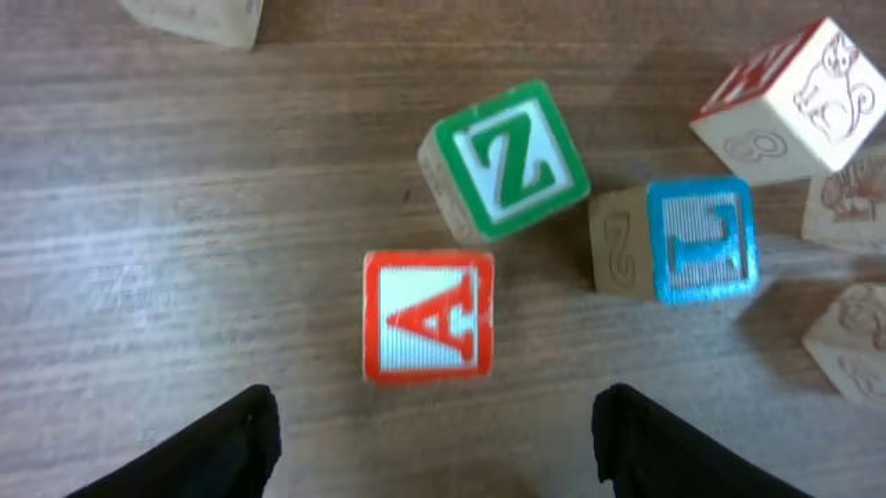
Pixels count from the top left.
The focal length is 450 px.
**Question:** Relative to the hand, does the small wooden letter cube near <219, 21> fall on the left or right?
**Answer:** Going by the photo, left.

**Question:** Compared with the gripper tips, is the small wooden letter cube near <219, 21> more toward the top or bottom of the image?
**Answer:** The small wooden letter cube near <219, 21> is closer to the top edge than the gripper tips.

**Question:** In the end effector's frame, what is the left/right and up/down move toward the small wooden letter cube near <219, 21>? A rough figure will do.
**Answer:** The gripper should go 6 centimeters to the left and 7 centimeters up.

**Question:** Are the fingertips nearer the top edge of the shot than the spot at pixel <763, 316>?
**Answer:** No.

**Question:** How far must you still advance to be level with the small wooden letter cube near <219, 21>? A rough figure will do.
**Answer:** 6 centimeters from the fingertips.

